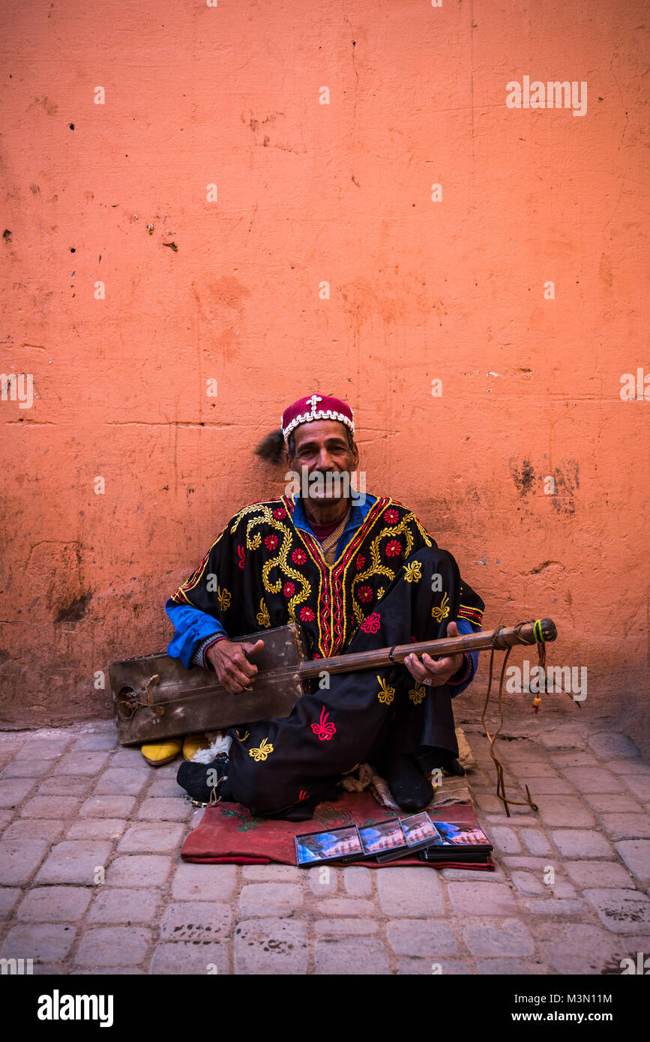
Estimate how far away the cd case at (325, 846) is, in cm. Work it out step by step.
Opposite edges: (295, 852), (360, 841)
Real size across the line of sight ≈ 22.3 cm
Apparent size = √((360 - 295)² + (852 - 841)²) = 66 px
Focal length ≈ 730 px
Depth = focal length · real size / apparent size = 730 · 22.3 / 66 = 246.7 cm
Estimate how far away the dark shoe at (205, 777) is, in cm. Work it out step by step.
Opposite edges: (176, 779), (227, 779)
Real size across the line of sight ≈ 20.1 cm
Apparent size = 227 - 176 = 51 px
Depth = focal length · real size / apparent size = 730 · 20.1 / 51 = 287.7 cm
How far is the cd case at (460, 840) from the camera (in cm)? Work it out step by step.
Opposite edges: (420, 853), (491, 857)
Real size across the line of sight ≈ 23.5 cm
Apparent size = √((491 - 420)² + (857 - 853)²) = 71 px
Depth = focal length · real size / apparent size = 730 · 23.5 / 71 = 241.6 cm
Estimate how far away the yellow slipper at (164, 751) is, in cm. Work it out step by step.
Opposite edges: (141, 752), (182, 744)
Real size across the line of sight ≈ 18.5 cm
Apparent size = √((182 - 141)² + (752 - 744)²) = 42 px
Depth = focal length · real size / apparent size = 730 · 18.5 / 42 = 321.5 cm
